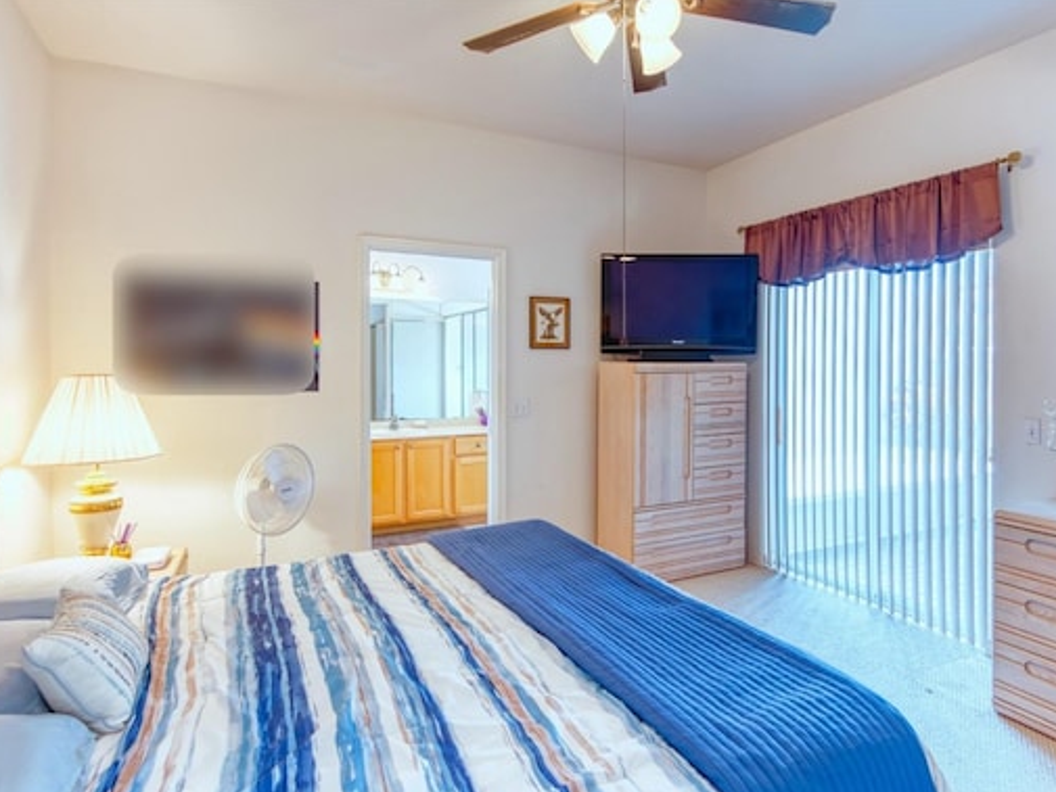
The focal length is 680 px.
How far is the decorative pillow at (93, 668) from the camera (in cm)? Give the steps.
Edges: (28, 642), (131, 716)
Real size ≈ 23.6 cm
Size in the image = √((131 − 28)² + (716 − 642)²) = 127 px
Depth = focal length × real size ÷ size in the image = 680 × 23.6 ÷ 127 = 126.4 cm
